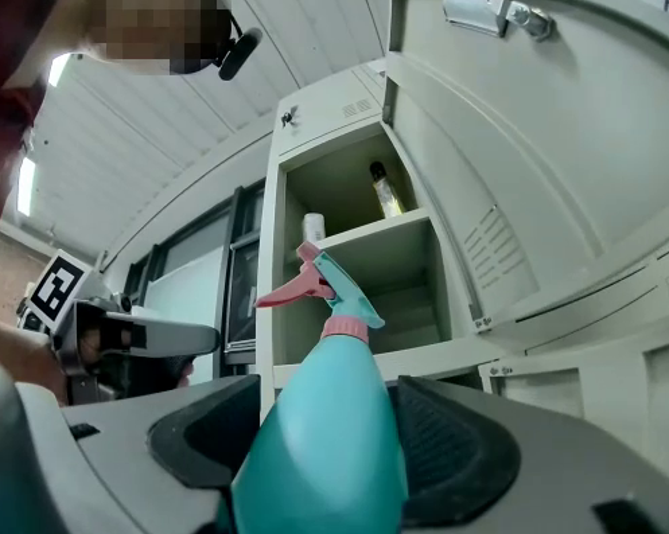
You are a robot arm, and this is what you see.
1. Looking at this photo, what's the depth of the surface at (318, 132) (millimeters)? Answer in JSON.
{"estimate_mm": 432}
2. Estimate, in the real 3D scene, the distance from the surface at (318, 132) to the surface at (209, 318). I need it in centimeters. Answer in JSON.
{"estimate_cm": 151.2}
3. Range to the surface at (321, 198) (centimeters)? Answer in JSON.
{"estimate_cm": 55.8}
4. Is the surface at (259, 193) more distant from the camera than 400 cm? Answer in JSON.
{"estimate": false}
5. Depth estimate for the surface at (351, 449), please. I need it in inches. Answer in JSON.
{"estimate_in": 2.1}
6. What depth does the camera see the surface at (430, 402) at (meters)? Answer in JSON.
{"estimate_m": 0.059}
